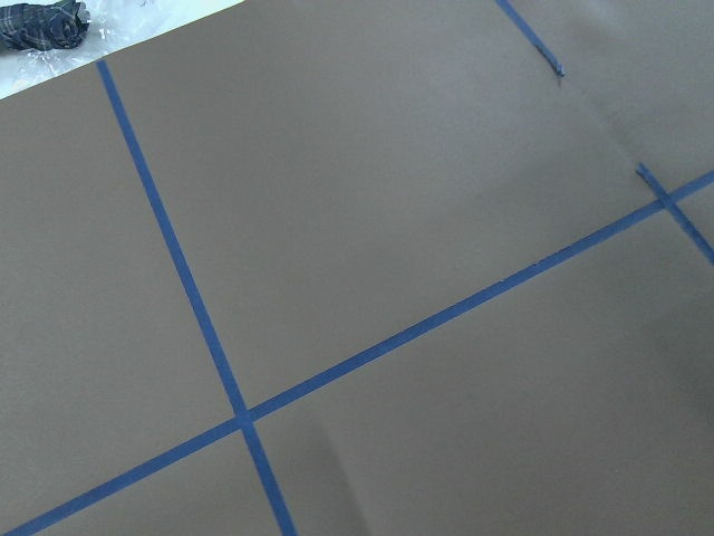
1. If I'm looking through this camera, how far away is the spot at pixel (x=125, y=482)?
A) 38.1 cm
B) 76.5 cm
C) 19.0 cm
A)
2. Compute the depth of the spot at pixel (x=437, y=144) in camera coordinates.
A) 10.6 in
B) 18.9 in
B)
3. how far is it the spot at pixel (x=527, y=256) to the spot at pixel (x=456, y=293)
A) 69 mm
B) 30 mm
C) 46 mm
A)
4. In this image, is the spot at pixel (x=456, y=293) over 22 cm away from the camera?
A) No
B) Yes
B)
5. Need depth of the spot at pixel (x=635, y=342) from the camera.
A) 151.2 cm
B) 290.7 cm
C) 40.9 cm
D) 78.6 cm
C)
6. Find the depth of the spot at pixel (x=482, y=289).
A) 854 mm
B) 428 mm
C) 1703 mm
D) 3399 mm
B)
